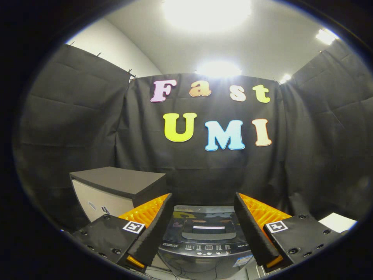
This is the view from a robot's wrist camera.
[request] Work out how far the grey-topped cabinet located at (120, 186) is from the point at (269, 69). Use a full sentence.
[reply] As the crow flies, the grey-topped cabinet located at (120, 186) to the point at (269, 69) is 323.8 centimetres.
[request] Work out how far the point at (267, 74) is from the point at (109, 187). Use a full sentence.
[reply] As the crow flies, the point at (267, 74) to the point at (109, 187) is 335.8 centimetres.
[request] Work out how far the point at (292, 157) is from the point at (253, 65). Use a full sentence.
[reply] As the crow flies, the point at (292, 157) to the point at (253, 65) is 243.4 centimetres.
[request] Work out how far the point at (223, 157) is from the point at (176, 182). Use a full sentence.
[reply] As the crow flies, the point at (223, 157) to the point at (176, 182) is 48.2 centimetres.
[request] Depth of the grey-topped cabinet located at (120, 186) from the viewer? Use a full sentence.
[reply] The depth of the grey-topped cabinet located at (120, 186) is 35.1 centimetres.
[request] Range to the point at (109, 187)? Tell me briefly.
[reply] The point at (109, 187) is at a depth of 32.6 centimetres.
